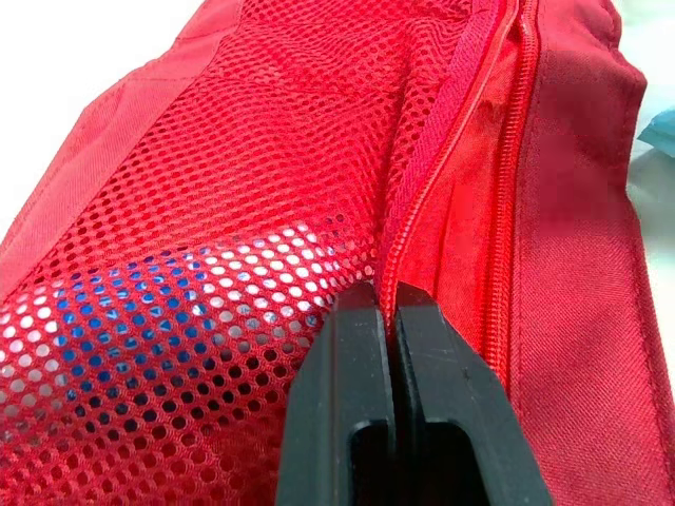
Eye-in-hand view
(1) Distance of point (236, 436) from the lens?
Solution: 8.3 centimeters
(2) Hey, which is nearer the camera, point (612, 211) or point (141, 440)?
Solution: point (141, 440)
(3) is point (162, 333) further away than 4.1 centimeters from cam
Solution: yep
